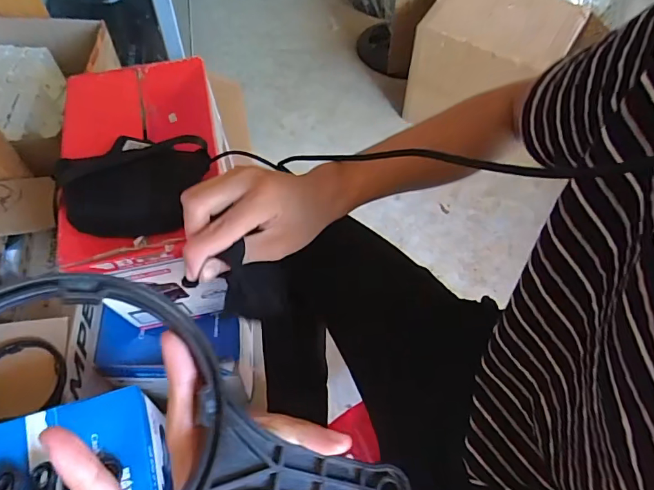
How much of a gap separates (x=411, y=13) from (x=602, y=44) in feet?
4.392

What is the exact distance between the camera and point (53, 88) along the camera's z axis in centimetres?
117.1

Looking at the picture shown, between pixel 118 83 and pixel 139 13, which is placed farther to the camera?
pixel 139 13

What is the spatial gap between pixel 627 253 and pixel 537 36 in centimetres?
125.0

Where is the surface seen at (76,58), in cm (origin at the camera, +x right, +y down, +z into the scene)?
(-66.3, -49.4, 116.9)

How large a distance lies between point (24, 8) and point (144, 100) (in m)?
0.661

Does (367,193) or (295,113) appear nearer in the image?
(367,193)

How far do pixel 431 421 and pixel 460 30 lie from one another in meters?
1.167

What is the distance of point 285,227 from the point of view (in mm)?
342

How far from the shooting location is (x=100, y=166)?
600 mm

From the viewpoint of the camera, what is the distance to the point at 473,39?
50.66 inches

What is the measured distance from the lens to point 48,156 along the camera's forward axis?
0.880m

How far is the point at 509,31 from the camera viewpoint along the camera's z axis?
1.310 meters

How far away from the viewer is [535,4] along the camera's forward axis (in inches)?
53.80

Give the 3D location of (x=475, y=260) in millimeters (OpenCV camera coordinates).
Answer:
(446, 45, 1325)

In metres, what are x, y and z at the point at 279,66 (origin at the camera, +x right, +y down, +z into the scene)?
(-0.191, -0.721, 1.781)

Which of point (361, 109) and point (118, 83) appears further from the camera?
point (361, 109)

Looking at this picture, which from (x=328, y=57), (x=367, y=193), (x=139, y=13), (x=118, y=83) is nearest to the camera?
(x=367, y=193)

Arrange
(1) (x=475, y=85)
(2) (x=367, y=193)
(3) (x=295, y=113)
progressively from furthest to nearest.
(3) (x=295, y=113), (1) (x=475, y=85), (2) (x=367, y=193)

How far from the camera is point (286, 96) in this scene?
167.9 centimetres

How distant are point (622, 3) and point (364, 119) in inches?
36.01

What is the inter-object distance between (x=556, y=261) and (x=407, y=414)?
29.4 centimetres

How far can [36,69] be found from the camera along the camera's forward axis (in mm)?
1117
